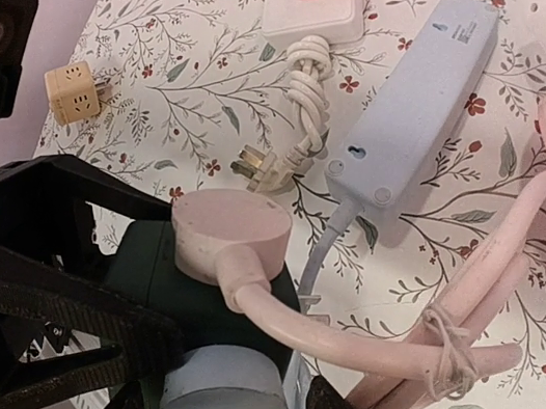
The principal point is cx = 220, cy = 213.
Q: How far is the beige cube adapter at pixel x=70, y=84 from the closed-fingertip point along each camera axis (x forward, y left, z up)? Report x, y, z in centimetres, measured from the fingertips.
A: (28.1, 17.9, 20.5)
